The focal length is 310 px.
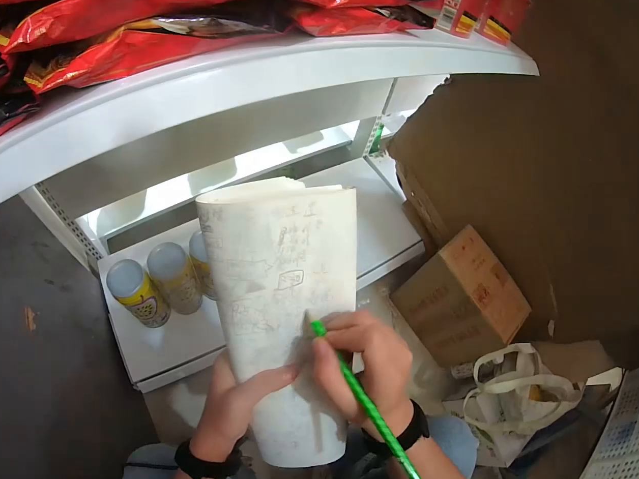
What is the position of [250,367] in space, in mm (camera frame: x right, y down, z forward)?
(-50, 100, 223)

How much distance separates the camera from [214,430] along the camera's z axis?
0.711 feet

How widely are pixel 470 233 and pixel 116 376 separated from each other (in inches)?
33.37

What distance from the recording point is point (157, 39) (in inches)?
5.73

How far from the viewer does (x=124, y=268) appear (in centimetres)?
47.4

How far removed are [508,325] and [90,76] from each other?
0.81 meters

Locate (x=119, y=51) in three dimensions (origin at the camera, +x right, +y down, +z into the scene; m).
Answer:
(-0.114, -0.117, 0.134)

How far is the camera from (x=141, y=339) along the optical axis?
1.921 ft

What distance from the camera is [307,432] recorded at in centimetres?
26.4

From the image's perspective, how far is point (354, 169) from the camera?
37.81 inches

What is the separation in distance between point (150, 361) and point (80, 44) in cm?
62.7

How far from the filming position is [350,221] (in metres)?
0.22

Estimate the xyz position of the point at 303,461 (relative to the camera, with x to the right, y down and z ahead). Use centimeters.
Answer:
(-0.5, 24.3, 28.0)

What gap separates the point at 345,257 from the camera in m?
0.23

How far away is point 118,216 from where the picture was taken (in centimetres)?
74.2
